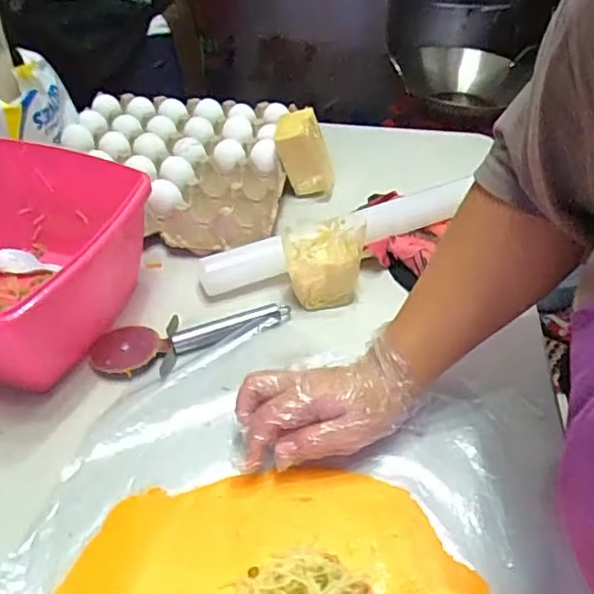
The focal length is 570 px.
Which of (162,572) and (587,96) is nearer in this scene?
(587,96)

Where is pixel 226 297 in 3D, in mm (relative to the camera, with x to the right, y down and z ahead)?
(-71, 0, 572)

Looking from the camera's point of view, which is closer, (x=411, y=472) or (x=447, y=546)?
(x=447, y=546)

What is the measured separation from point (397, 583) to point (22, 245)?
485 mm

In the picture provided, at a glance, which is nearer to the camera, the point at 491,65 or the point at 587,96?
the point at 587,96

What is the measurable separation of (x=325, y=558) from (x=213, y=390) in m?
0.18

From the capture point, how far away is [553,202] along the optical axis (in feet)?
1.16

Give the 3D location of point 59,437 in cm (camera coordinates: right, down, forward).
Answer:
(-18.8, 11.1, 45.1)

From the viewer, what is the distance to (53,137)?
0.69 m

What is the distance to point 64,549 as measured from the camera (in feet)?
1.29

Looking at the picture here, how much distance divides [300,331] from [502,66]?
3.459ft

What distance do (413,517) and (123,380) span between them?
0.846 ft

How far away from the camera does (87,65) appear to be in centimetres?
104.4

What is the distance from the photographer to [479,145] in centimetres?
79.4

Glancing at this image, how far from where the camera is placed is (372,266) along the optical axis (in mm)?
597

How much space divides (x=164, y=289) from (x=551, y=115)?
0.41 meters

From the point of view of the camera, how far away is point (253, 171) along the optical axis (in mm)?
671

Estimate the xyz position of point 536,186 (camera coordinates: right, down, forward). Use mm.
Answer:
(148, -68, 355)

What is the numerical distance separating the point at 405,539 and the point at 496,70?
3.943 ft

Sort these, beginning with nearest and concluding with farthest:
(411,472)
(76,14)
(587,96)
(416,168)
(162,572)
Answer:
(587,96) → (162,572) → (411,472) → (416,168) → (76,14)

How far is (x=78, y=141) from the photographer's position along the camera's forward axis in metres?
0.71

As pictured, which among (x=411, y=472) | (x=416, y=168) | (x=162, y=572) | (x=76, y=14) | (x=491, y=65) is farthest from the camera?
(x=491, y=65)

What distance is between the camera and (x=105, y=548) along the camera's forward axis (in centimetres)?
39.2
